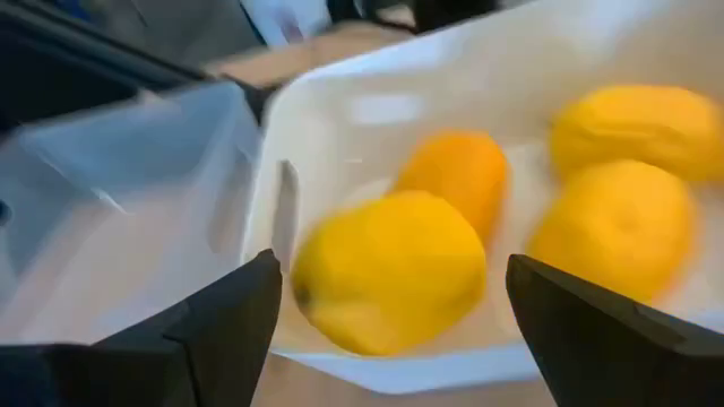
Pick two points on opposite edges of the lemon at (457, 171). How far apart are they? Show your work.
Actual size ≈ 4.5 cm
Endpoints: (417, 149), (503, 198)
Size in pixels = √((503 − 417)² + (198 − 149)²) = 99 px
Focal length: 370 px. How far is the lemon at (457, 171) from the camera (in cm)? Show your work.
Distance from the camera = focal length × actual size / size in pixels = 370 × 4.5 / 99 = 16.8 cm
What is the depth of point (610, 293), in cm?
7.9
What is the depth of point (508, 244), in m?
0.174
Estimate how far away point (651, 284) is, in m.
0.122
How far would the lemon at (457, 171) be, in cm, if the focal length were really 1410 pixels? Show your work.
Distance from the camera = focal length × actual size / size in pixels = 1410 × 4.5 / 99 = 64.1 cm
